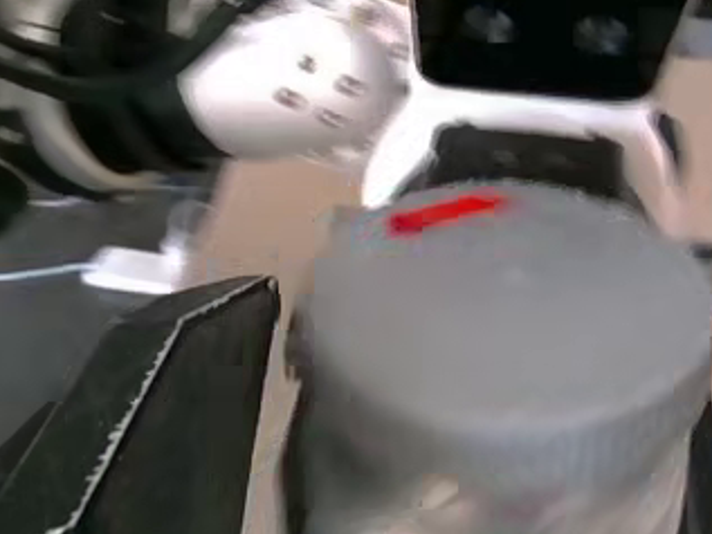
For this image, determine the depth of the surface at (450,514). Measure in inches. -> 3.3 in
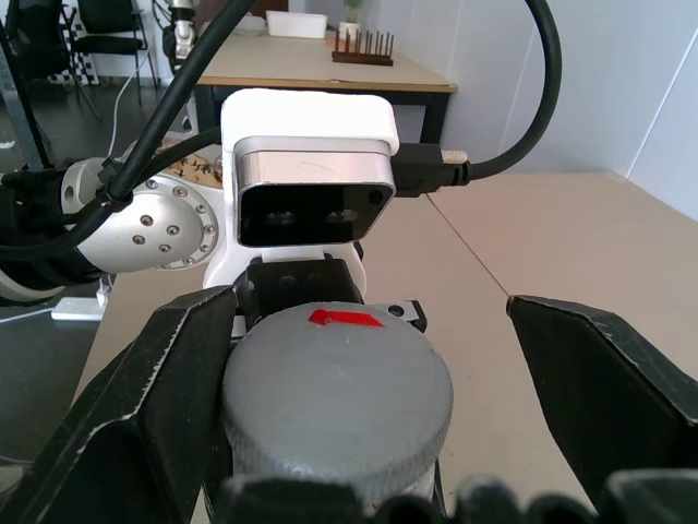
For this image, determine the depth of the surface at (283,143). Measure in inches. -> 4.2 in
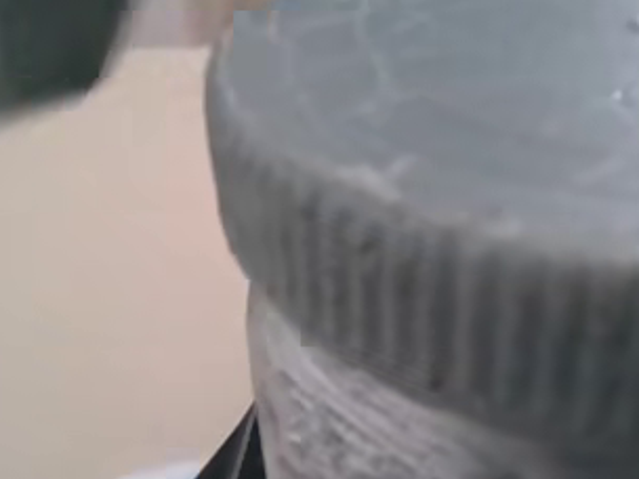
For this image, determine the depth of the surface at (370,213). Measure in inches. -> 1.9 in
